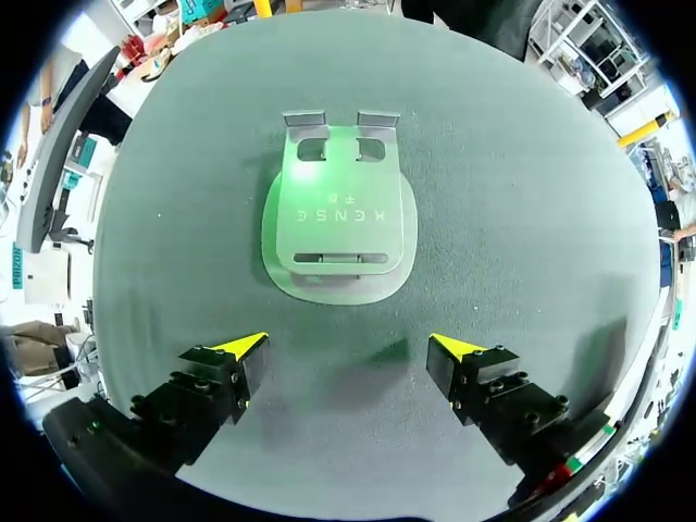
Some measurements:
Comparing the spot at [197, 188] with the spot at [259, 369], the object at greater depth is the spot at [197, 188].
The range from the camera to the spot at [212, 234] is 117 millimeters.
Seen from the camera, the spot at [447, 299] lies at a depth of 118 millimeters.
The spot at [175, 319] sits 111 millimeters from the camera.
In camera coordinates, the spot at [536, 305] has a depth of 120 millimeters.
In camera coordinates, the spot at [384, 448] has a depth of 109 millimeters.
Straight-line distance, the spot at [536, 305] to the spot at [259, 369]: 177 millimeters.
